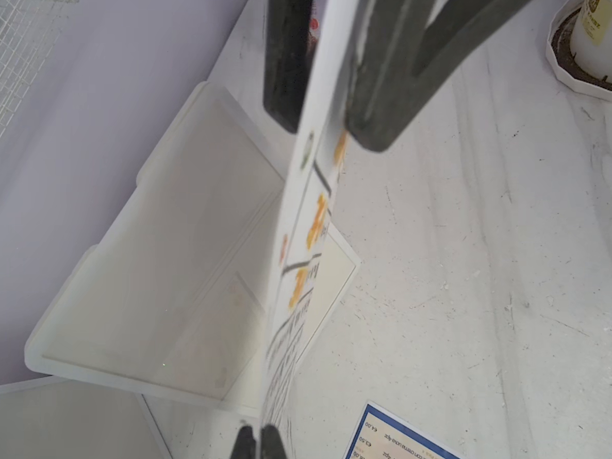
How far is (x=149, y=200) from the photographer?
0.779 feet

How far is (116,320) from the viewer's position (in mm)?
247

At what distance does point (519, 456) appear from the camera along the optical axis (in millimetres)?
373

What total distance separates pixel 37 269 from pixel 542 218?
68.9cm

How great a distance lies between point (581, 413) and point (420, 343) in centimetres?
15.5

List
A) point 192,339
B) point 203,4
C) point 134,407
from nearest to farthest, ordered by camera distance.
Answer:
point 192,339
point 134,407
point 203,4

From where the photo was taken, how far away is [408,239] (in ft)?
1.556

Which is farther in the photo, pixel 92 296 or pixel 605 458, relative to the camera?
pixel 605 458

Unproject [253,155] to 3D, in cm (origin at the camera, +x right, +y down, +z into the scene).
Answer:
(-4.5, -5.8, 29.2)

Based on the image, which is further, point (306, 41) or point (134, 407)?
point (134, 407)

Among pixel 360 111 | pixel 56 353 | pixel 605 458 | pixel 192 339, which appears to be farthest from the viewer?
pixel 605 458

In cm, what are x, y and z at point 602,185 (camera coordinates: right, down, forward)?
(33.4, -4.5, 44.5)

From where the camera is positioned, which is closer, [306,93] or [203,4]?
[306,93]

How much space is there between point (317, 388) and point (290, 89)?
41.1 cm

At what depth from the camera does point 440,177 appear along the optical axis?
19.38 inches

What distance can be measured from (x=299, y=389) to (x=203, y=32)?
0.607m

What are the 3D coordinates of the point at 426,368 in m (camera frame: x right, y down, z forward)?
(0.137, 0.153, 0.418)

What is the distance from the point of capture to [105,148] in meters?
0.533

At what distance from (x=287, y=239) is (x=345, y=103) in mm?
33

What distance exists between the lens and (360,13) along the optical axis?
0.073 meters

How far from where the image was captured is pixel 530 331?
40.9 cm

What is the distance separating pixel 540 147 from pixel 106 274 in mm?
509

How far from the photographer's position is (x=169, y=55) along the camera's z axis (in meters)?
0.597
